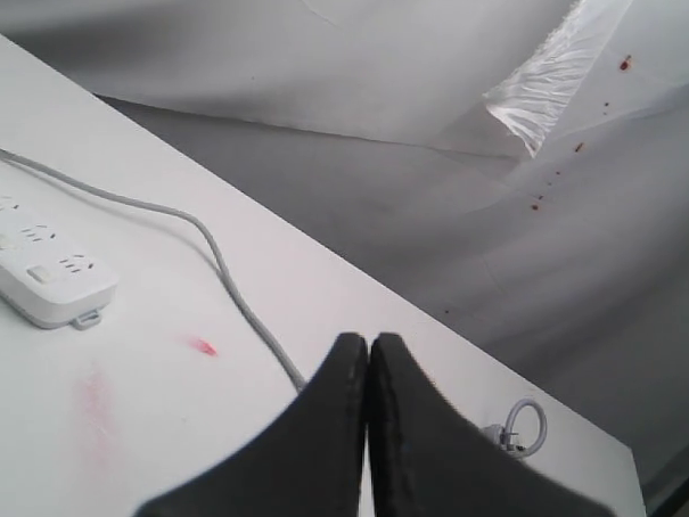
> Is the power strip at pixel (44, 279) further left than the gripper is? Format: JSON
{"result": true}
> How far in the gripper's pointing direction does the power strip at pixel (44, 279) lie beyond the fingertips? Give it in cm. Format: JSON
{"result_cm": 28.6}
